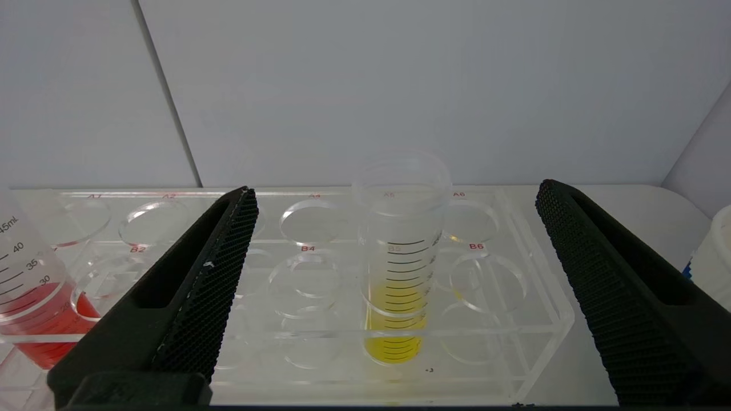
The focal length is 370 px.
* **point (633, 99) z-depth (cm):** 27
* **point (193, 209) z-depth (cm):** 28
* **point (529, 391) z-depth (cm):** 19
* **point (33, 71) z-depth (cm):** 24
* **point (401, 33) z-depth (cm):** 24
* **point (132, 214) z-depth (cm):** 26
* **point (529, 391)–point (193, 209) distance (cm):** 25
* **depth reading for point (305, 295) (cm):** 22
